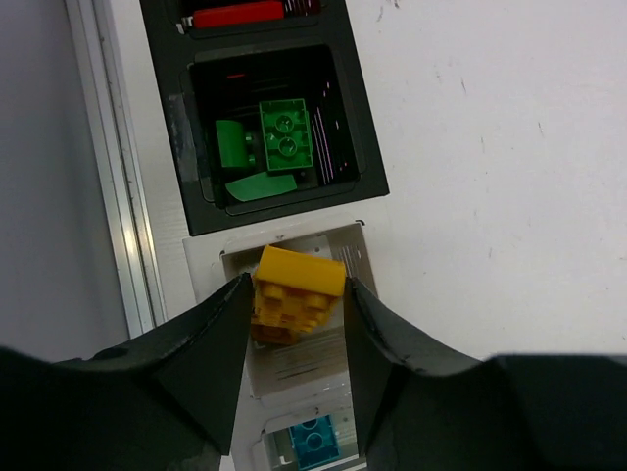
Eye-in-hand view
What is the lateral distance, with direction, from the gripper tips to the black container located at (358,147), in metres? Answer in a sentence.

The left-right offset of the black container located at (358,147) with respect to the end effector is 0.029 m right.

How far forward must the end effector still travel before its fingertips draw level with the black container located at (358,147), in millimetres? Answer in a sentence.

For the fingertips to be even with the black container located at (358,147), the arm must advance 85 mm.

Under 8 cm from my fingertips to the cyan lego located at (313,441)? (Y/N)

N.

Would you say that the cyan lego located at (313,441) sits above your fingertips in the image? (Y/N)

N.

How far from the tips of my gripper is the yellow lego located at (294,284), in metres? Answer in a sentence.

Right now, the yellow lego located at (294,284) is 0.002 m from the gripper tips.

